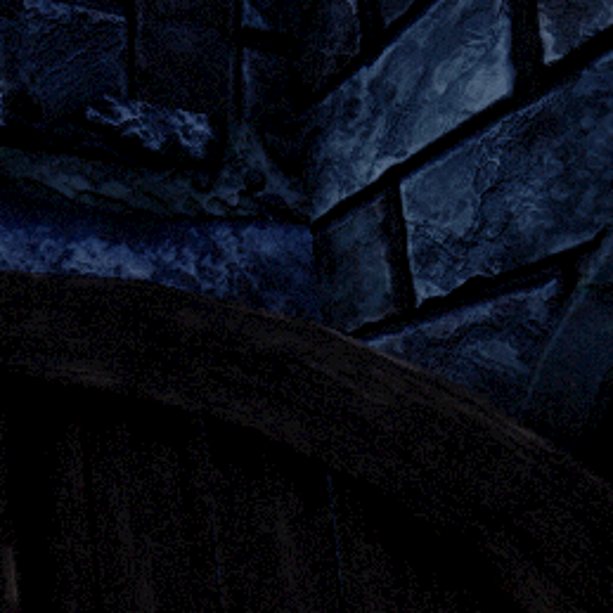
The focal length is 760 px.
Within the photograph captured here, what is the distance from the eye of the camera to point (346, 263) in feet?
3.81

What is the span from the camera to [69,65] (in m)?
1.07

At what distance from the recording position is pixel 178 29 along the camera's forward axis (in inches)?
45.9

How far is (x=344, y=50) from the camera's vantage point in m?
1.20

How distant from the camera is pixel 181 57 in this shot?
117cm

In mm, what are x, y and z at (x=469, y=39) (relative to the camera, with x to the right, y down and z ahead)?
(189, -299, 998)

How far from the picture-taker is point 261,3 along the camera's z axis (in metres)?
1.25

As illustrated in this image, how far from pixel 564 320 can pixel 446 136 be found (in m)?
0.39

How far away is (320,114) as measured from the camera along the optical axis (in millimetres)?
1234

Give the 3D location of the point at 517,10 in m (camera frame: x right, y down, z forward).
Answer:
(0.23, -0.31, 0.94)

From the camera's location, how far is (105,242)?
1.03m

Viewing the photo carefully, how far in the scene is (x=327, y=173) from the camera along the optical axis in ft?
3.97

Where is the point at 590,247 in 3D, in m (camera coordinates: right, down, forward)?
(0.29, -0.05, 0.83)
